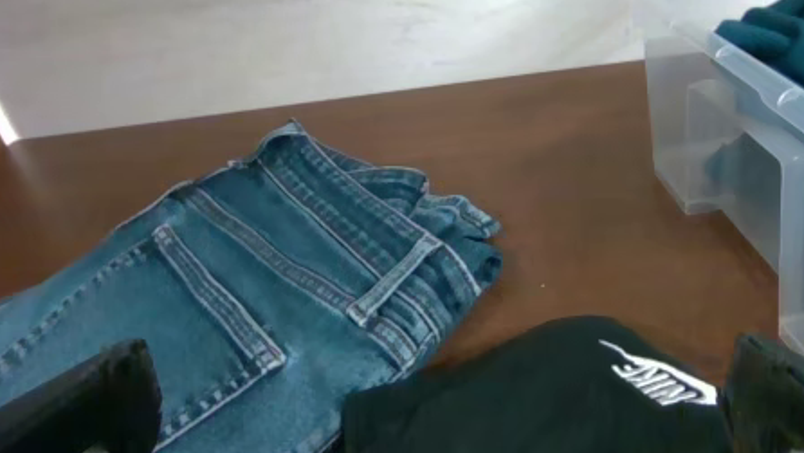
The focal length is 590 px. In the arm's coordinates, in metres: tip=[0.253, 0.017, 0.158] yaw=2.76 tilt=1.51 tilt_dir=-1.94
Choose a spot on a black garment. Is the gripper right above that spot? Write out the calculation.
Black garment: at (554, 394)
Where the gripper would land: below the image
Offset right in the image ~ 0.026 m
Offset up in the image ~ 0.089 m
Image right, in the arm's axes = (cos(yaw), sin(yaw)) = (cos(2.76), sin(2.76)) = (-0.928, 0.372)
Image up, in the arm's axes = (-sin(yaw), cos(yaw)) = (-0.372, -0.928)
Move = offset right * image right + offset up * image up = 0.026 * (-0.928, 0.372) + 0.089 * (-0.372, -0.928) = (-0.057, -0.073) m
New position = tip + move = (0.253, 0.017) + (-0.057, -0.073) = (0.196, -0.056) m
Distance to move = sqrt((-0.057)**2 + (-0.073)**2) = 0.093 m
Lined up (within 0.02 m)? 0.093 >= 0.02, so no
